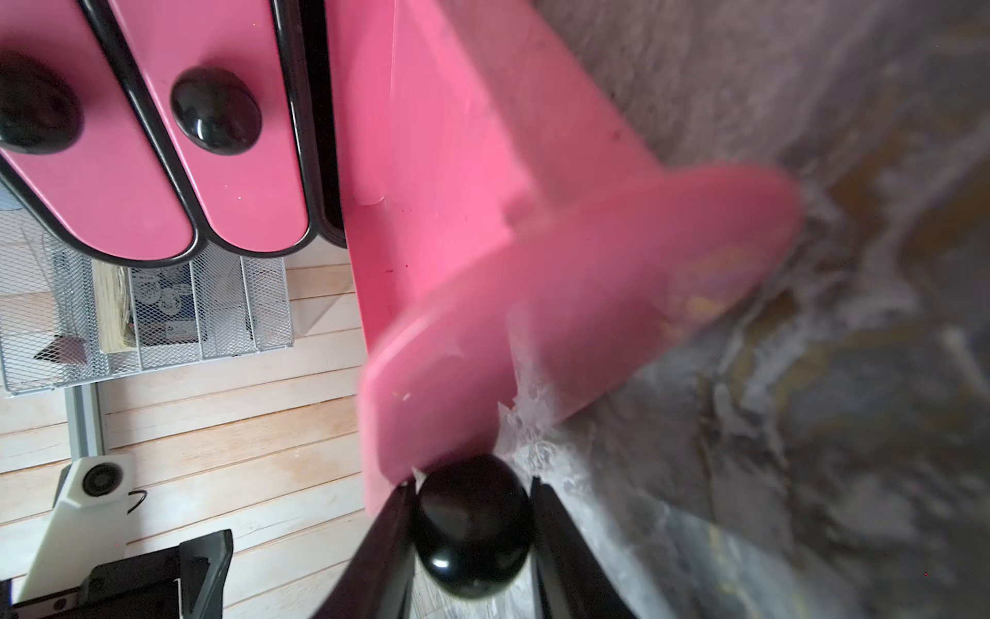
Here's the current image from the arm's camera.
Taken left-right from the claw, the round black knob at <214, 108> is located 0.107 meters left.
Looking down the gripper's axis, the fingertips are behind the round black knob at <214, 108> by 0.095 meters.
In image space, the end effector points at the round black knob at <214, 108> after moving up.
